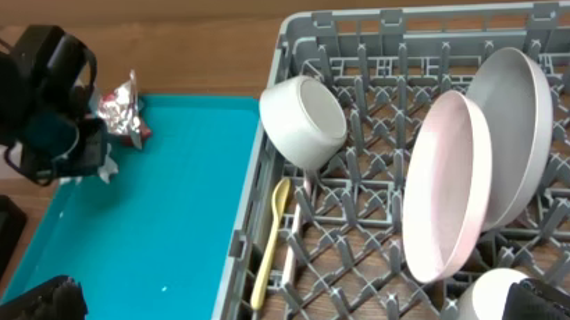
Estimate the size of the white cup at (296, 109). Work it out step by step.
Physical size ≈ 10.4 cm
Edges: (279, 83), (328, 157)
Size in the image = √((328 − 279)² + (157 − 83)²) = 89 px
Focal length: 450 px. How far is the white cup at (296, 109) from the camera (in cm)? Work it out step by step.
Distance from the camera = focal length × physical size / size in the image = 450 × 10.4 / 89 = 52.6 cm
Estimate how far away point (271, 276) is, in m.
0.520
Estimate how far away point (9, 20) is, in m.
0.984
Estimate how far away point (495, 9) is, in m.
0.575
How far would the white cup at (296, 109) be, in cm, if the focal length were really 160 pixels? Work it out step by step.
Distance from the camera = focal length × physical size / size in the image = 160 × 10.4 / 89 = 18.7 cm
